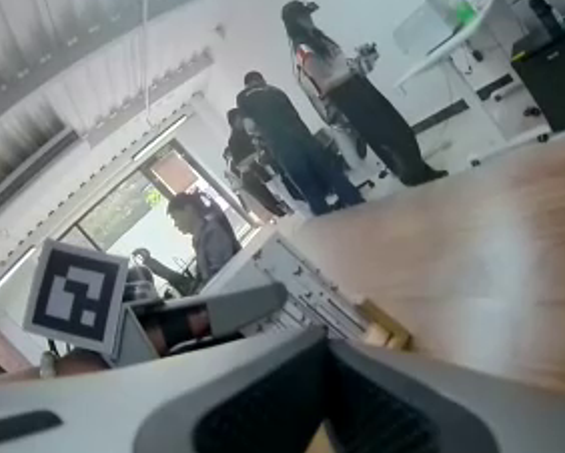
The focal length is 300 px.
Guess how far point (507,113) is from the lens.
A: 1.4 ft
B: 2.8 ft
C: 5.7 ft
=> C
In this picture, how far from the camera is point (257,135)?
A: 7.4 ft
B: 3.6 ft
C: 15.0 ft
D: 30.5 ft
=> A
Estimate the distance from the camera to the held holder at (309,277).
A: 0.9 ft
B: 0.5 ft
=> A
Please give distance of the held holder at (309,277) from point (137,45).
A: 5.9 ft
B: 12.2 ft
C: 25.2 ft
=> B
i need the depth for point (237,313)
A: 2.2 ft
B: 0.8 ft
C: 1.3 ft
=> B
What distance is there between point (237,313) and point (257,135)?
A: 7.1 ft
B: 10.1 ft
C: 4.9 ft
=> A
